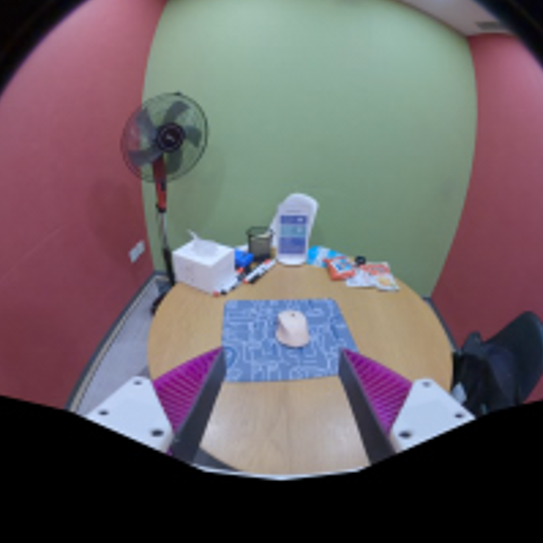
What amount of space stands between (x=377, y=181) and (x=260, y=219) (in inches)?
32.64

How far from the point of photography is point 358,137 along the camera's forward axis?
48.48 inches

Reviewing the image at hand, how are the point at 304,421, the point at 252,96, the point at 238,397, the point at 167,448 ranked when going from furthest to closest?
the point at 252,96 → the point at 238,397 → the point at 304,421 → the point at 167,448

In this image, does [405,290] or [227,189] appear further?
[227,189]

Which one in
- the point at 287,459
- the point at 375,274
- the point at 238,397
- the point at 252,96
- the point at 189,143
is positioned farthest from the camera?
the point at 252,96

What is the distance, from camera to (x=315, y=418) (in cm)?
36.3

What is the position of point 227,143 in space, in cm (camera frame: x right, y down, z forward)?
(-28.0, -79.6, 132.2)

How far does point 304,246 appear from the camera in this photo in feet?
2.60

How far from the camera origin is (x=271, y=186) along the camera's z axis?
146.0cm

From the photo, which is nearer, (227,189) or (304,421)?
(304,421)

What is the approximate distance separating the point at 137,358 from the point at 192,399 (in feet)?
4.68

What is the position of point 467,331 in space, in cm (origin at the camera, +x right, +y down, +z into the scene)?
(139.7, 44.9, 122.5)

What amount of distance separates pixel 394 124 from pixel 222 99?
1.09 meters

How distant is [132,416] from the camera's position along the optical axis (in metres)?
0.07

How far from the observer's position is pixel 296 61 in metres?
0.99

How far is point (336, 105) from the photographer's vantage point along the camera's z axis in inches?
44.64

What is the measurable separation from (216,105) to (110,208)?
3.010 feet

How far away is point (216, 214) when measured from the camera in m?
1.59

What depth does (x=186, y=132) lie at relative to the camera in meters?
0.96

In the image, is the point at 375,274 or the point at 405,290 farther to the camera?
the point at 375,274

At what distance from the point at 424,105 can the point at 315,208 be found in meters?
1.11

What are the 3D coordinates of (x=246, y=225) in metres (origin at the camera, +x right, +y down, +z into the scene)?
(-0.170, -0.318, 1.615)

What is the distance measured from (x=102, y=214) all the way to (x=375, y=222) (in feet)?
5.82
